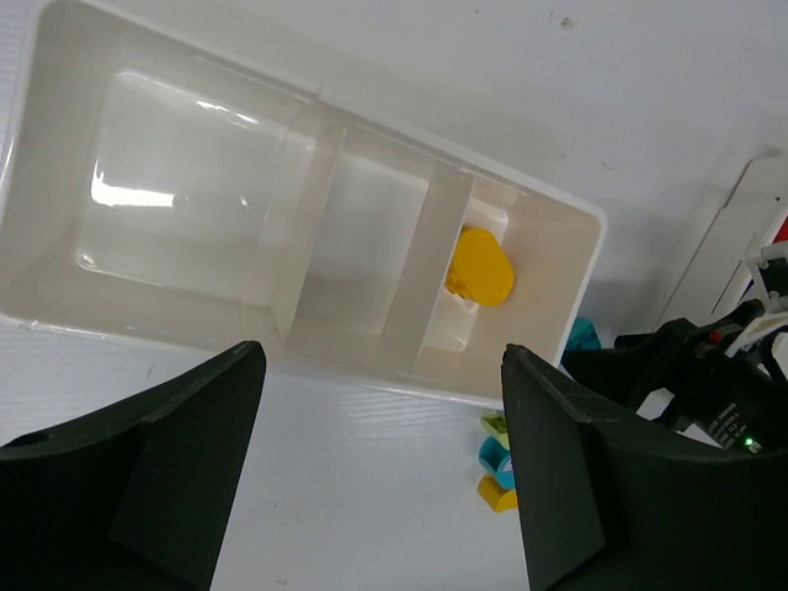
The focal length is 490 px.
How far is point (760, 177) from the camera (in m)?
0.453
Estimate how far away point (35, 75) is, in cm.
19.4
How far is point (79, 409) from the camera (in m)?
0.310
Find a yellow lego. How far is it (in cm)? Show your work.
Position in the image: (479, 264)
Edges: (473, 300), (494, 237)
Apparent span = √((494 − 473)² + (300 − 237)²) = 66 px
True span ≈ 4.8 cm
Distance = focal length × true span / apparent span = 490 × 4.8 / 66 = 35.6 cm
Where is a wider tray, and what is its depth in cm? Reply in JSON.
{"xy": [186, 185], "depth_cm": 30.0}
